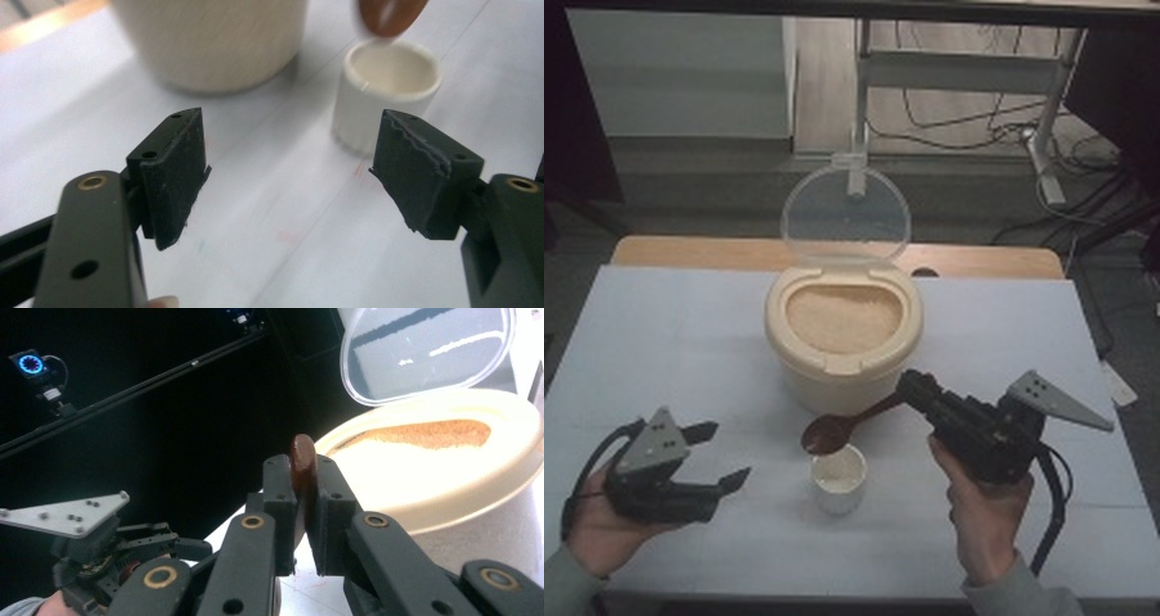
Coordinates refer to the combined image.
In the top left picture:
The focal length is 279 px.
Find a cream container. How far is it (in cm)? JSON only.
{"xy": [212, 39], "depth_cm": 20.0}
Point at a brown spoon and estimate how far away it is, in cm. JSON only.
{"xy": [392, 14], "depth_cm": 18.2}
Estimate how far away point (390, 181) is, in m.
0.104
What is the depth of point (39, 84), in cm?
28.4
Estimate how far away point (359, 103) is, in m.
0.184
